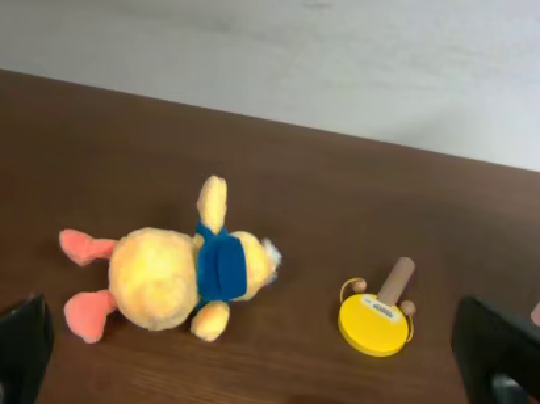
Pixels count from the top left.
the yellow plush toy @ (179,273) depth from viewpoint (cm)	27.1
the yellow plush toy @ (179,273) horizontal side vs hand	left
the yellow disc toy @ (375,325) fingertip range (cm)	24.6
